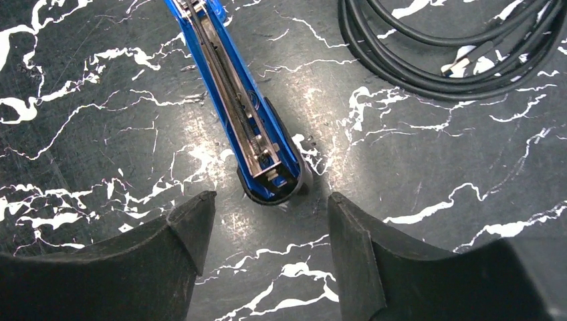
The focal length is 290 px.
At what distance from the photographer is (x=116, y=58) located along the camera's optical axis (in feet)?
0.690

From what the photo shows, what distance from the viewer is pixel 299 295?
228 mm

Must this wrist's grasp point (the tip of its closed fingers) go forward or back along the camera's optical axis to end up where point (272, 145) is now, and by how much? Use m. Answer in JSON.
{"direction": "back", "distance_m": 0.028}

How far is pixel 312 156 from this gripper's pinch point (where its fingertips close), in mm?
75

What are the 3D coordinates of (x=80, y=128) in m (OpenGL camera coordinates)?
(-0.154, 0.027, -0.217)

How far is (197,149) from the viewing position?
0.711ft

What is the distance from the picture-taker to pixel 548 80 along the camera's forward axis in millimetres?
204

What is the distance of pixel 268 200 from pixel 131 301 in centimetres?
6.3

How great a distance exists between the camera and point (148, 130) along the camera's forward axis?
21.6 centimetres

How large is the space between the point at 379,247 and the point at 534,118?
0.694ft

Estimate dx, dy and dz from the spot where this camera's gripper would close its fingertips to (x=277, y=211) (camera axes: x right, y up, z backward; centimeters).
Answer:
(0.3, -1.9, -7.1)

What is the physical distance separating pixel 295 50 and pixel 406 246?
0.550ft

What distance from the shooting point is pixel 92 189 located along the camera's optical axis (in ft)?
0.730

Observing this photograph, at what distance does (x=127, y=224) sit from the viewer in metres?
0.225

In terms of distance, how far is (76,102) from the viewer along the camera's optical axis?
21.5 cm

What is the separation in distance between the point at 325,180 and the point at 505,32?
158 mm

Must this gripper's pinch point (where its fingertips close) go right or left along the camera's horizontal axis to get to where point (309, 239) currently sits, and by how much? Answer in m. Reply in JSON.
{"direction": "right", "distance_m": 0.028}

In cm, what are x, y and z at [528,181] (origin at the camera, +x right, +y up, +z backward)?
(18.1, -1.3, -21.2)

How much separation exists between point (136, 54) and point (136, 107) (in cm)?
3.8

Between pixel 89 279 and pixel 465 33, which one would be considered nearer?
pixel 89 279

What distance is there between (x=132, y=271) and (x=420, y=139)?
0.201 m

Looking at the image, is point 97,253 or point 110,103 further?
point 110,103

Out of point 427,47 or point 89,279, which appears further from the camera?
point 427,47

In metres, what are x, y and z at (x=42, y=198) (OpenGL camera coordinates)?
(-0.189, -0.027, -0.225)

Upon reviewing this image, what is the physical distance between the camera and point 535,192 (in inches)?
8.38
